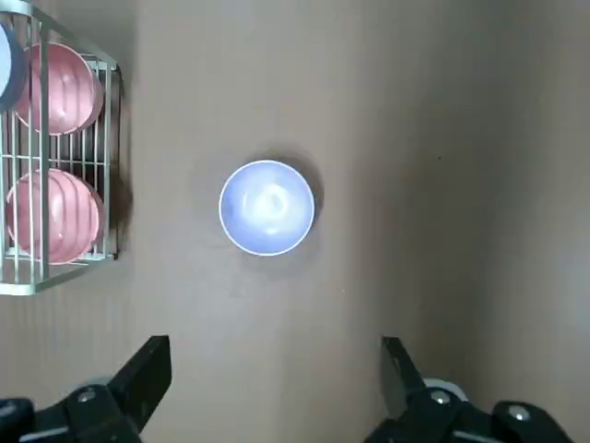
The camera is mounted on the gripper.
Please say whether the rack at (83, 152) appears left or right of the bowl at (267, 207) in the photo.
Left.
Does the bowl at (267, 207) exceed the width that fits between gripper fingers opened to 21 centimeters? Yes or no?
No.
